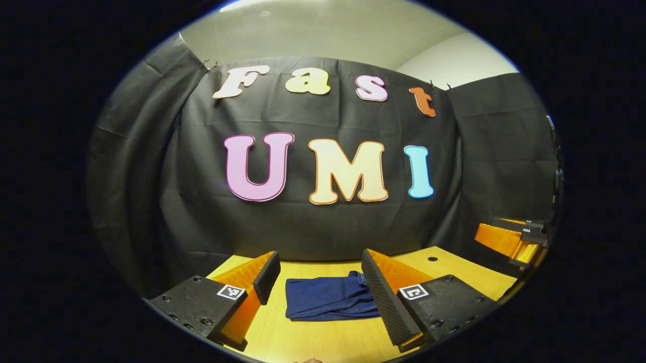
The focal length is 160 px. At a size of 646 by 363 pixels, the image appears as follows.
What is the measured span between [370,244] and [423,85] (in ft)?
3.96

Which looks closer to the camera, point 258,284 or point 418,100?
point 258,284

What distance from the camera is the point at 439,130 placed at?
73.5 cm

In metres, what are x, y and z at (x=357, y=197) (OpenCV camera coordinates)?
(0.144, 0.061, 0.650)

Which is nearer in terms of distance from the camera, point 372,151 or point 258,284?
point 258,284

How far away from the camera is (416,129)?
2.338ft

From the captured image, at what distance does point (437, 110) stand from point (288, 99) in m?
0.92

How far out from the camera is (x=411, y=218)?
684 mm

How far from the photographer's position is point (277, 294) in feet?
1.33

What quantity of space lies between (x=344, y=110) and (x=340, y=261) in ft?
2.67

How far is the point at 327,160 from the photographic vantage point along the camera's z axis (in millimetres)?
639

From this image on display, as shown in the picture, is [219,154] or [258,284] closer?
[258,284]

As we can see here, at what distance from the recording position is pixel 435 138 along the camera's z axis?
72.3cm

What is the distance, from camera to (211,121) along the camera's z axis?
599 millimetres

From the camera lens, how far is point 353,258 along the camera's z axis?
2.220ft

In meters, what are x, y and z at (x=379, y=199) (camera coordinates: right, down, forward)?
(0.246, 0.076, 0.659)

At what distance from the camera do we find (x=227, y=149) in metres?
0.60

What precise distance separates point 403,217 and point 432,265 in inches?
12.23

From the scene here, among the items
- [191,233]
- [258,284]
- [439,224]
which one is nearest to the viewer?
[258,284]

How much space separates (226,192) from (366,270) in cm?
66.4

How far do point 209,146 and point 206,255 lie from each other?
634 millimetres

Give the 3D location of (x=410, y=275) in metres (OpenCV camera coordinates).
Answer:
(0.055, 0.065, 0.075)

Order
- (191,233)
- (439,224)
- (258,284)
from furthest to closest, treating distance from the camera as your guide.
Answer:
(439,224), (191,233), (258,284)
